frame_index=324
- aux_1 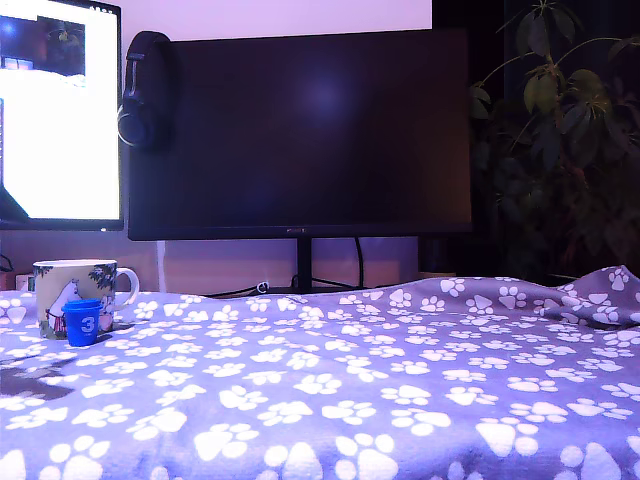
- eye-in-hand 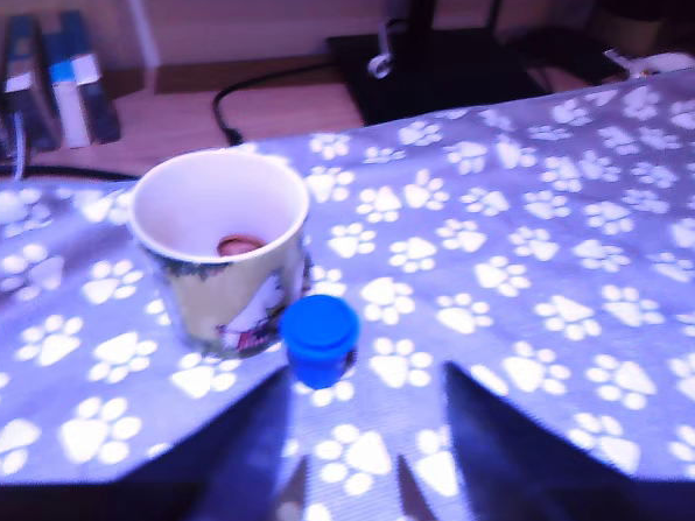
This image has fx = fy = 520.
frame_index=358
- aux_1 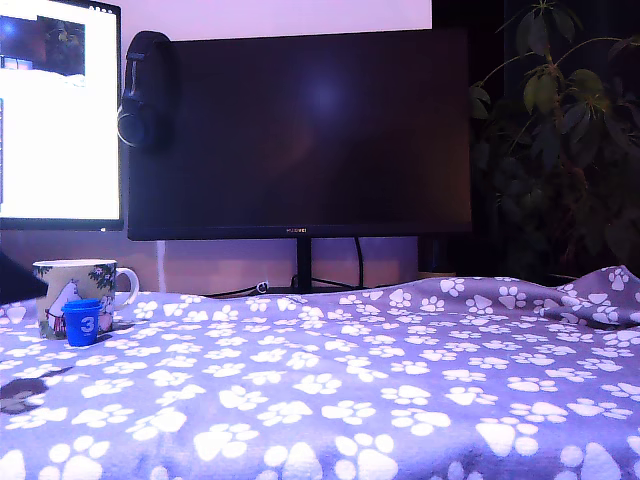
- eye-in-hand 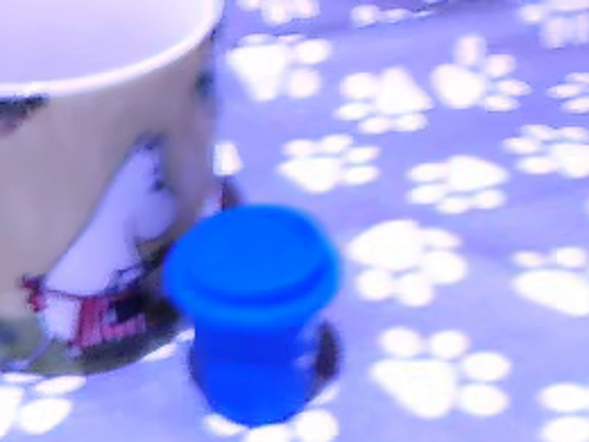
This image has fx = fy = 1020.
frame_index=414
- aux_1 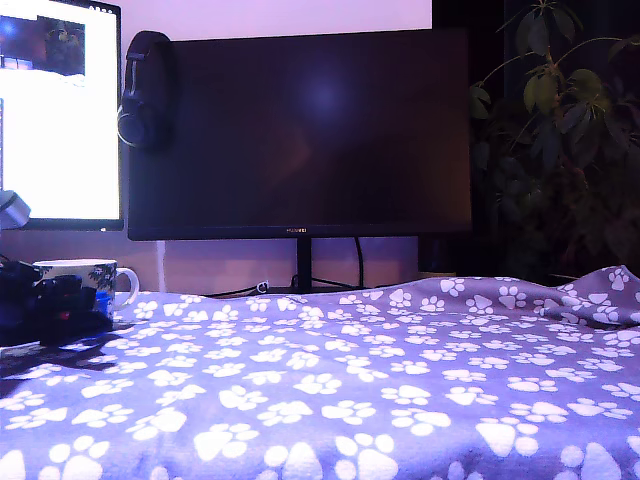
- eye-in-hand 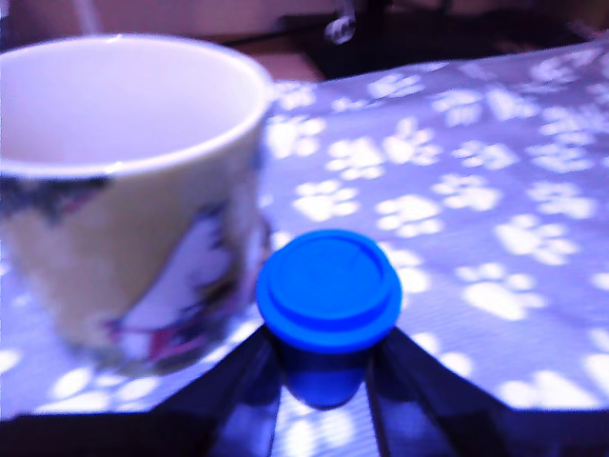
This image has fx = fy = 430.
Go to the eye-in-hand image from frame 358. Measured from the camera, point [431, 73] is 36.1 cm away.
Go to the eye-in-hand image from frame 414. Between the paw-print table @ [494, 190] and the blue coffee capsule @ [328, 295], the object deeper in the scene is the paw-print table.
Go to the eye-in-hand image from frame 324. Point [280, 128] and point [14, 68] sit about 20.1 cm from each other.
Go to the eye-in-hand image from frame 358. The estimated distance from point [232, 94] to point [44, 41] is 9.1 cm.
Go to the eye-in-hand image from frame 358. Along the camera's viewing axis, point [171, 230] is 23.4 cm out.
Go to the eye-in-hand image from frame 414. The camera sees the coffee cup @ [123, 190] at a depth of 8.8 cm.
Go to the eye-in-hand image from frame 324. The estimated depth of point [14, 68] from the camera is 39.0 cm.
